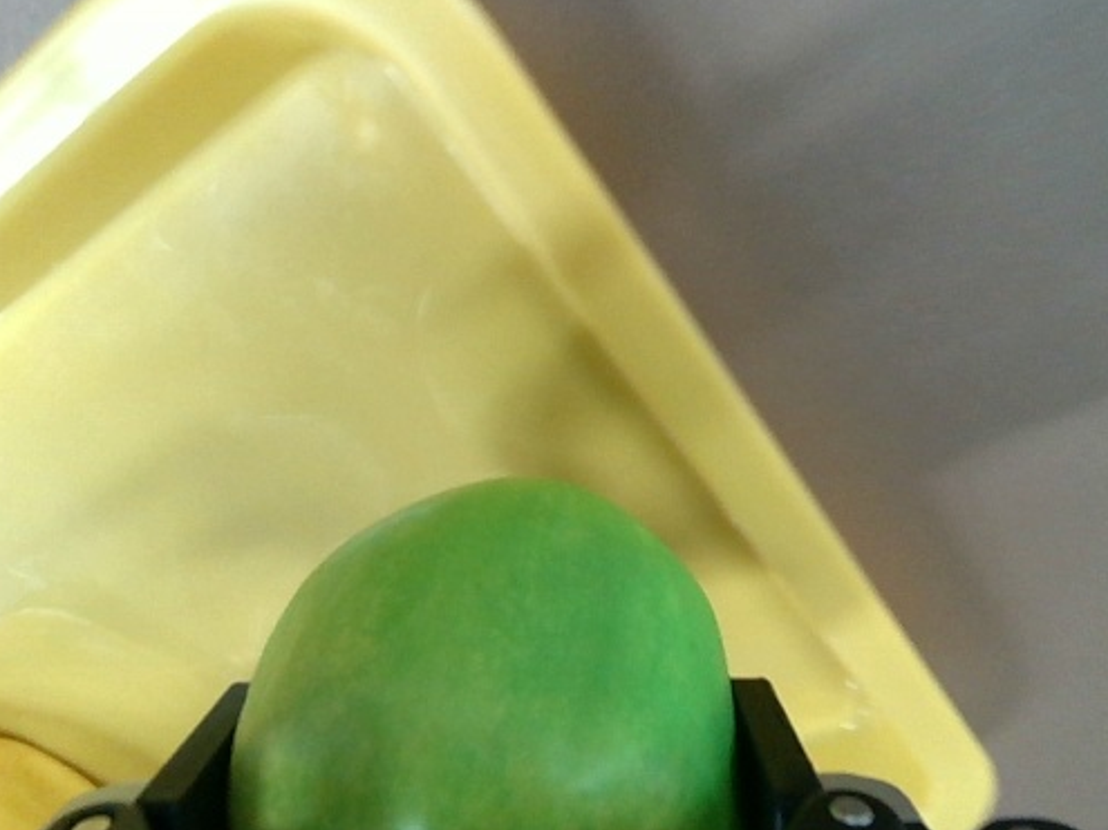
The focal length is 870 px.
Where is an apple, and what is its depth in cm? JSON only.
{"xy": [491, 710], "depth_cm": 11.3}
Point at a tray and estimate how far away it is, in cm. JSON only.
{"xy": [777, 517], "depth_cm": 15.7}
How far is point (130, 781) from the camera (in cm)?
29.6
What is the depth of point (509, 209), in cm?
13.5
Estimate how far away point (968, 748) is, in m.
0.188
